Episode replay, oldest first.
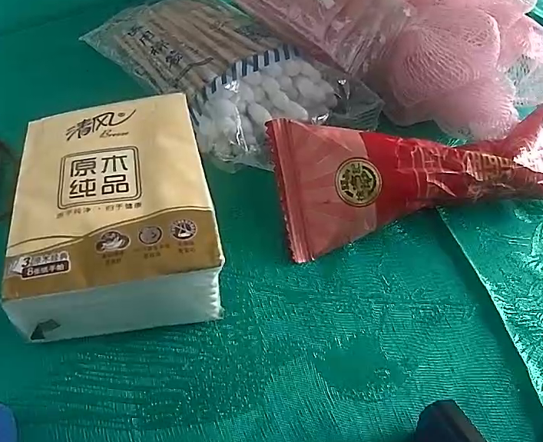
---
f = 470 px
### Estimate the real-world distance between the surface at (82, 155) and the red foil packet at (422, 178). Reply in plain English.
~101 mm

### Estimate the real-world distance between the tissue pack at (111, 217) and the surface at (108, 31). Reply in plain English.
Estimated: 140 mm.

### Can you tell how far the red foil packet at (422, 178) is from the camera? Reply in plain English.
About 140 mm.

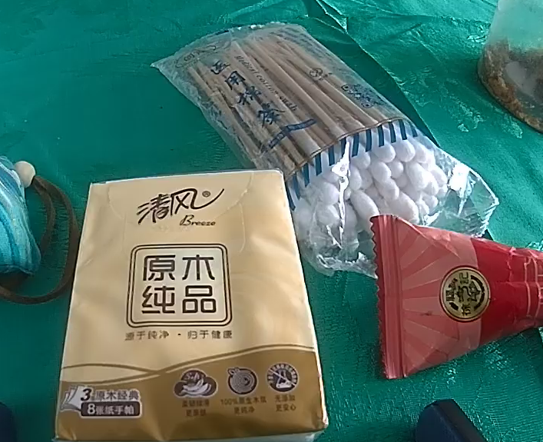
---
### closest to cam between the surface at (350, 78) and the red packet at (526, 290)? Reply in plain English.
The red packet at (526, 290) is closer.

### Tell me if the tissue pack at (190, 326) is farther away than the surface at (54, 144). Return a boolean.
False

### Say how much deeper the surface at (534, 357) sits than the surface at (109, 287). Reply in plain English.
Looks like 25 mm.

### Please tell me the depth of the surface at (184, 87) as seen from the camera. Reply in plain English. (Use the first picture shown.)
Approximately 164 mm.

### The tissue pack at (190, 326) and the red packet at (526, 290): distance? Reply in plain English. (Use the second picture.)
Around 88 mm, point to point.

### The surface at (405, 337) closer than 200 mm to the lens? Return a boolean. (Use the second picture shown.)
True

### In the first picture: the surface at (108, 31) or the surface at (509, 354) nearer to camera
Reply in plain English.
It looks like the surface at (509, 354) is nearer.

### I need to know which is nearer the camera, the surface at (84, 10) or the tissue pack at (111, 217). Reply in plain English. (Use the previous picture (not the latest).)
the tissue pack at (111, 217)

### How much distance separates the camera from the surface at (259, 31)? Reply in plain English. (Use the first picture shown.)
Depth: 179 mm.

